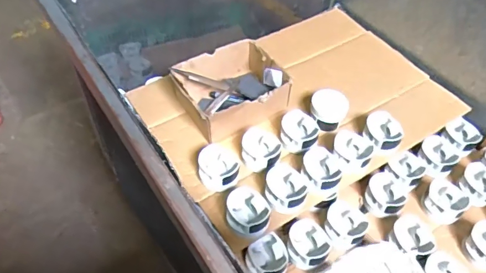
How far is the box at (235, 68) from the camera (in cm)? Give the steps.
Endpoints: (185, 110), (280, 66)
True size: about 22.2 cm
Size in the image = sqrt((280 - 185)^2 + (110 - 66)^2) = 105 px
Focal length: about 430 px
Depth = focal length * true size / size in the image = 430 * 22.2 / 105 = 90.9 cm
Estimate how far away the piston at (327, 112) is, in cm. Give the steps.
Endpoints: (329, 88), (329, 131)
True size: about 9.2 cm
Size in the image = 131 - 88 = 43 px
Depth = focal length * true size / size in the image = 430 * 9.2 / 43 = 92.0 cm
